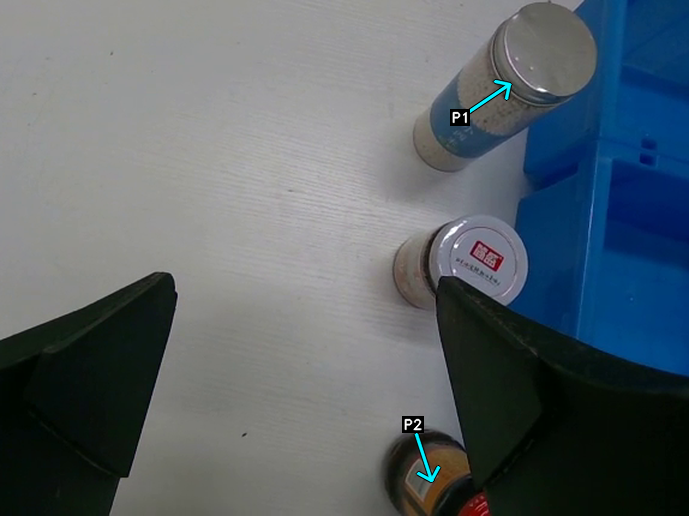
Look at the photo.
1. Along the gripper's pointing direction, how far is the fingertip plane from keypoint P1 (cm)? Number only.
15.0
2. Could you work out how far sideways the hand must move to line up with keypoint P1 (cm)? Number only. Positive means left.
-11.1
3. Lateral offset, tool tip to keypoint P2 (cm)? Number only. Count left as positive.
-7.3
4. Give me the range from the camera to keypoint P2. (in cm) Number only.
28.4
